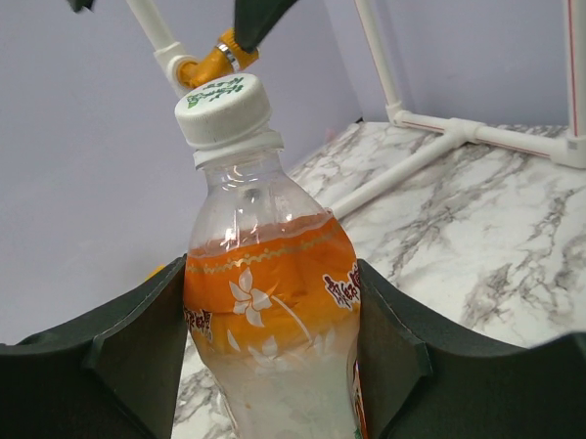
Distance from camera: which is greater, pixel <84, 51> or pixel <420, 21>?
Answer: pixel <420, 21>
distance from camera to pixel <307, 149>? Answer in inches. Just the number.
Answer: 34.8
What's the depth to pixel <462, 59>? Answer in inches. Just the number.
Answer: 26.7
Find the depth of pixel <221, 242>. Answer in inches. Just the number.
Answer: 4.5
